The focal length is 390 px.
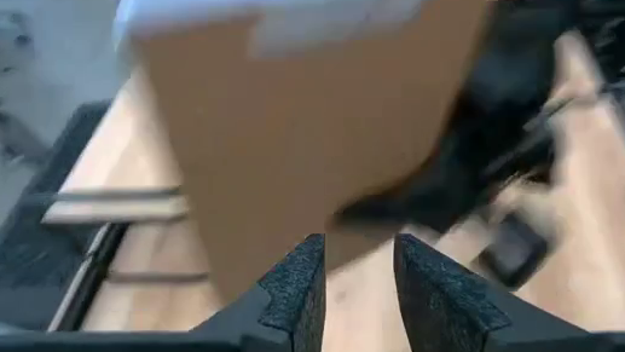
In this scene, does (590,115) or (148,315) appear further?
(590,115)

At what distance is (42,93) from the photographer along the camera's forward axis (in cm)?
216.3

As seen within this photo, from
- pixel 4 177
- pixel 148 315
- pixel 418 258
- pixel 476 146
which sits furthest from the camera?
pixel 4 177

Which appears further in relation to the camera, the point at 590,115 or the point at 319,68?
the point at 590,115

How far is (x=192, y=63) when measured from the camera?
140mm

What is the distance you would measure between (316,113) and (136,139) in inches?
14.40

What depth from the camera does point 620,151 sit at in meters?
0.53

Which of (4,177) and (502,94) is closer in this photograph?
(502,94)

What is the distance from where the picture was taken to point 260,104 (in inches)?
6.37

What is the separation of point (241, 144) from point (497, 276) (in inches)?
7.15

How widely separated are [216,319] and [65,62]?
9.081ft

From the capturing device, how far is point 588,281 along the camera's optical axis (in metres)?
0.43

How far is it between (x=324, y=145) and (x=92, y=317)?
0.46 meters

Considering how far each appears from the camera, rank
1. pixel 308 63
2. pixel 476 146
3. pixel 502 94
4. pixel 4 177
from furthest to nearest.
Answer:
pixel 4 177 → pixel 476 146 → pixel 502 94 → pixel 308 63

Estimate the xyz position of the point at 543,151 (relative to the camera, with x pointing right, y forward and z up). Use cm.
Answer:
(17.9, 29.5, 1.9)

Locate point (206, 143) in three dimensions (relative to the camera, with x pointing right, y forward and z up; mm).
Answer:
(-43, 162, 13)

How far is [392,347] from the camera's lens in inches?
16.50

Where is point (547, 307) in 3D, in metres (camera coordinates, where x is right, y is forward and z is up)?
(0.259, 0.417, -0.146)

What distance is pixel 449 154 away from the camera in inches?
9.49

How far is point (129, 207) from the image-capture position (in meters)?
0.41

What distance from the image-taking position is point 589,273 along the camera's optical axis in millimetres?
431

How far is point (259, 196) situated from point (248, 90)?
0.06 m
